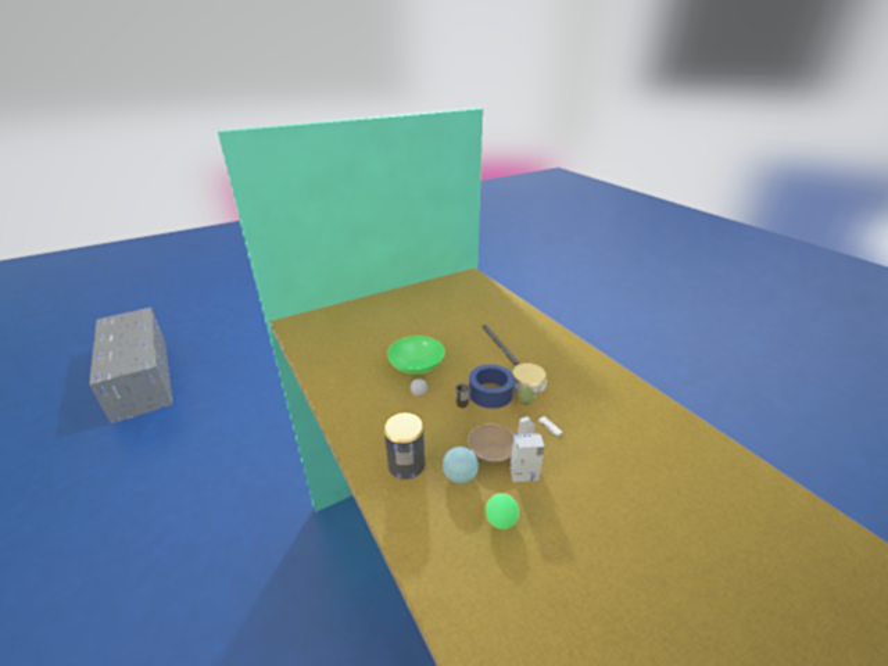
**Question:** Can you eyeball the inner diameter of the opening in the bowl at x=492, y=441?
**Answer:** About 9.6 cm.

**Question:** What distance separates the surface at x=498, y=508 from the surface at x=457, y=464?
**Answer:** About 11.2 cm.

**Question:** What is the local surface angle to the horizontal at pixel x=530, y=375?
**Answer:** About 1 deg.

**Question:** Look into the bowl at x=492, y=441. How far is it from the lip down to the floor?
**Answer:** About 2.6 cm.

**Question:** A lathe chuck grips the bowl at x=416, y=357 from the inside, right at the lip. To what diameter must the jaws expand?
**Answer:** About 14.2 cm.

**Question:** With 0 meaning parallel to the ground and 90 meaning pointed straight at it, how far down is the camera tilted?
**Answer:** About 33 deg.

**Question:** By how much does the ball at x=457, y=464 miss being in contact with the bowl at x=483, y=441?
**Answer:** About 0.9 cm.

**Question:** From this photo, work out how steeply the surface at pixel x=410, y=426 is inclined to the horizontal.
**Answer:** About 0 deg.

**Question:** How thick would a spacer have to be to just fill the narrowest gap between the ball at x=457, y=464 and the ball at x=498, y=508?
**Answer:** About 5.8 cm.

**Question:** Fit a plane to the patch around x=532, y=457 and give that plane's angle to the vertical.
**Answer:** About 0 deg.

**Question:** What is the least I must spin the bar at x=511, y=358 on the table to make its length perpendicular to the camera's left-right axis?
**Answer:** About 21 deg.

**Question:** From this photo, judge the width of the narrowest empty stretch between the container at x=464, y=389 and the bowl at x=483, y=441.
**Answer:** About 9.0 cm.

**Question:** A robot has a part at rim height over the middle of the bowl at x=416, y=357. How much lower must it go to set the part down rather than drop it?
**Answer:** About 4.5 cm.

